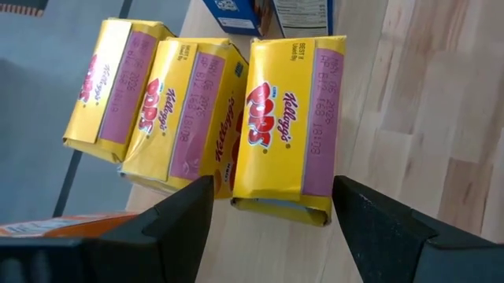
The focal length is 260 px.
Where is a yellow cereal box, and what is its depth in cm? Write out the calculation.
Pixel: (104, 115)
Edge pixels: (91, 154), (141, 20)
Apparent size = √((141 - 91)² + (154 - 20)²) = 143 px
Physical size ≈ 7.1 cm
Distance = focal length · physical size / apparent size = 260 · 7.1 / 143 = 12.9 cm
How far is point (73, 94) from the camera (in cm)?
174.4
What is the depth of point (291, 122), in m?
0.096
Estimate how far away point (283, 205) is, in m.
0.099
